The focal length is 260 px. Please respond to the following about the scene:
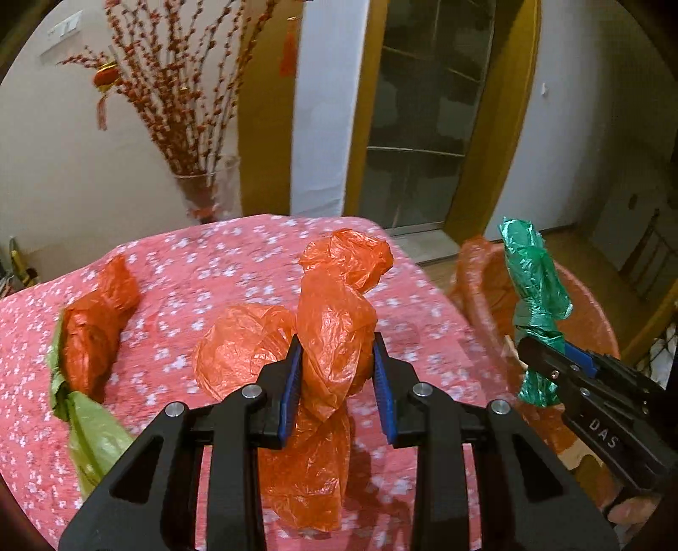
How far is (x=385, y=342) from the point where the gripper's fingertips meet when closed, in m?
0.09

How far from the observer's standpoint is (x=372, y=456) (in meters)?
0.14

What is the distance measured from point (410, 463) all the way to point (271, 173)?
799 millimetres

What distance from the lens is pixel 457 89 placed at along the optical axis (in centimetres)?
105.7

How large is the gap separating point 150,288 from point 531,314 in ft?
1.08

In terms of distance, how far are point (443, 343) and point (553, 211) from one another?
2.75 metres

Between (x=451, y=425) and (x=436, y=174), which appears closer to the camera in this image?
(x=451, y=425)

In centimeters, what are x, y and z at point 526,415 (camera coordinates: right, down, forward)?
(16.7, 12.3, 16.1)

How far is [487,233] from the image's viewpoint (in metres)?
1.57

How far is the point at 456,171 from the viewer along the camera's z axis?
1.47 meters

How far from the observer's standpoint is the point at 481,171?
4.329 ft

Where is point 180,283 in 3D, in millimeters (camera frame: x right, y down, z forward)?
(-158, 8, 229)

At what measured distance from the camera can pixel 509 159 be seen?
1134 mm

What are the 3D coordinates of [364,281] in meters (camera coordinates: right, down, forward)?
(0.014, 0.003, 0.138)

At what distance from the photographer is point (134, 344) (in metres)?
0.17

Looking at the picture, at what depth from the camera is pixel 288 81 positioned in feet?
1.87

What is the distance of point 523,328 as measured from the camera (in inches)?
5.67

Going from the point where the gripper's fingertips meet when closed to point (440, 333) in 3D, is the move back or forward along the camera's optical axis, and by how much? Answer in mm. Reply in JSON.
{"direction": "forward", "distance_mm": 91}

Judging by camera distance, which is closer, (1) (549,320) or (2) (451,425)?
(2) (451,425)

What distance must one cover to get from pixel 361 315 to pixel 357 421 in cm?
9.5

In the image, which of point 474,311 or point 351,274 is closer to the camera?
point 351,274

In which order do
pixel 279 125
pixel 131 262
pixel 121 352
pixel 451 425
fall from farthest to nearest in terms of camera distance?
pixel 279 125 > pixel 131 262 > pixel 121 352 > pixel 451 425

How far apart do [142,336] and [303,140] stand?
72.8cm

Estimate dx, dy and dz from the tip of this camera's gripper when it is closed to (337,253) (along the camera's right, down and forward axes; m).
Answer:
(0.000, -0.048, 0.018)

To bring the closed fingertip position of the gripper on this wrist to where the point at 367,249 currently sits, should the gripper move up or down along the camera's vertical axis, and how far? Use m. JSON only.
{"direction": "up", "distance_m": 0.050}

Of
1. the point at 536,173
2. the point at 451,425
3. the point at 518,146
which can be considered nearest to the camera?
the point at 451,425

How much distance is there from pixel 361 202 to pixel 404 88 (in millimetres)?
654
